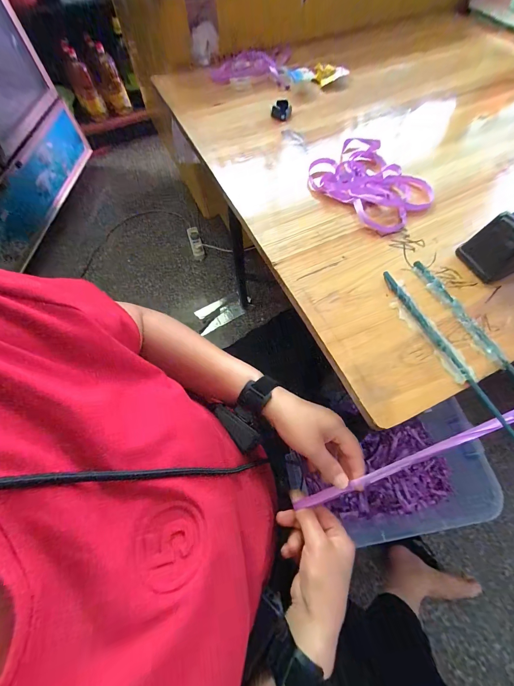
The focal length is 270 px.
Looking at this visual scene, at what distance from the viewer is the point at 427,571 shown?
29.10 inches

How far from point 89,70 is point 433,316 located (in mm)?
2489

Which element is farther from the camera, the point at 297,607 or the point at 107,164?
the point at 107,164

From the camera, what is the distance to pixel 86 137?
5.691ft

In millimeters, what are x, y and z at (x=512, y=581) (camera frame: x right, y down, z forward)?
(742, 691, 795)

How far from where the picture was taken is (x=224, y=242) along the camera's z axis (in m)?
1.334

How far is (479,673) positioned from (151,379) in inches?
44.51

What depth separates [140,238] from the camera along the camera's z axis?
143.2 cm

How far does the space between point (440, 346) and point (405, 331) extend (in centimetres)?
3.9

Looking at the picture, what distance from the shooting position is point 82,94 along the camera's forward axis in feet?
6.041

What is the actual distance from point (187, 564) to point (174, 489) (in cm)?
4.7

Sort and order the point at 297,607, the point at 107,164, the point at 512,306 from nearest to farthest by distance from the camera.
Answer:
the point at 297,607, the point at 512,306, the point at 107,164

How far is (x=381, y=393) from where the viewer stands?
288mm

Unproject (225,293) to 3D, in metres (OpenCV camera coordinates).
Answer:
(-0.143, -0.225, 1.249)

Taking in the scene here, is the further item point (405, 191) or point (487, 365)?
point (405, 191)

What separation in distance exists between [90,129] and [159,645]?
2399mm

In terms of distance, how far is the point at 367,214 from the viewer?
1.304 ft

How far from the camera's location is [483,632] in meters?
0.735

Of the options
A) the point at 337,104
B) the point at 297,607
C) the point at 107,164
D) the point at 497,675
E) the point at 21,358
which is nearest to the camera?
the point at 21,358

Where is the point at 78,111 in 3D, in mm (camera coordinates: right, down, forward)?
(-1260, -1631, 1934)

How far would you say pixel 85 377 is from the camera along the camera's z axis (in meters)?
0.188

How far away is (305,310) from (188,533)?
24.8 cm

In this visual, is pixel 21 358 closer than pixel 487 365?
Yes
